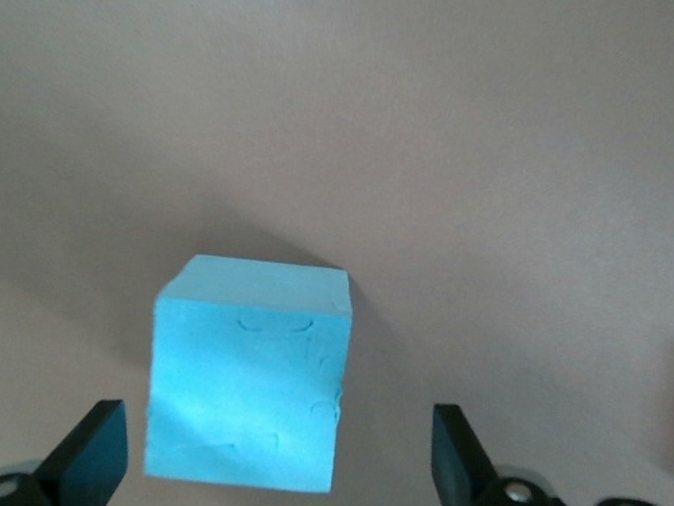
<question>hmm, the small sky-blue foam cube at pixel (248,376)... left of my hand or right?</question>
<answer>left</answer>
